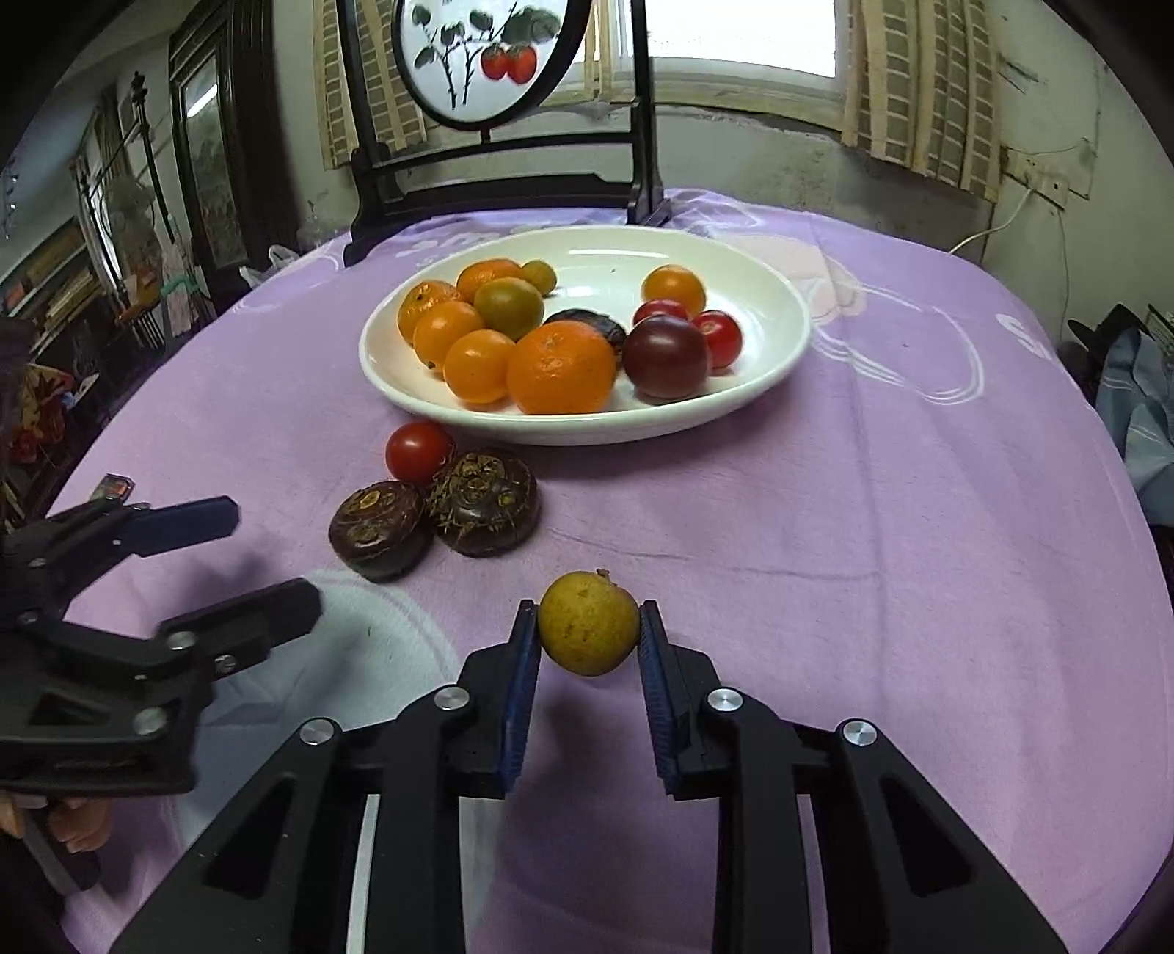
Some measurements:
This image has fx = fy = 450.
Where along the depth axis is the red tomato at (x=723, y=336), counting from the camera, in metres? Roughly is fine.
0.20 metres
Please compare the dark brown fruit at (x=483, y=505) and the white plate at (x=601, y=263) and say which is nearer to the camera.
the dark brown fruit
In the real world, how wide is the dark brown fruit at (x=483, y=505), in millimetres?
40 millimetres
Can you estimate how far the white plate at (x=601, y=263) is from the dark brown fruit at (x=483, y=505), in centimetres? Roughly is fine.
25 centimetres
